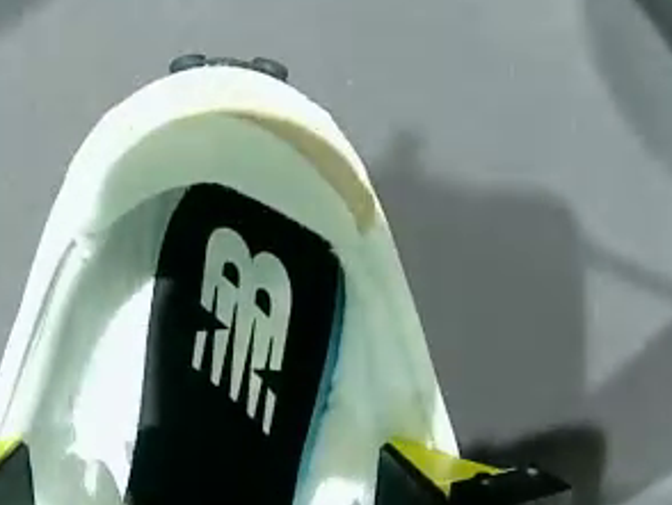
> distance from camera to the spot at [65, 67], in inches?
about 6.7in
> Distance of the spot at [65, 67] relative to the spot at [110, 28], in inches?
about 1.0in
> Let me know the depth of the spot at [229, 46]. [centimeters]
about 18.6cm
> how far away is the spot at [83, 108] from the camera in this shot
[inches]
about 6.8in
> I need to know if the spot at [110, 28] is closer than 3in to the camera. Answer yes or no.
no
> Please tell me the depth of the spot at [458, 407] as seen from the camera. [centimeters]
about 20.3cm
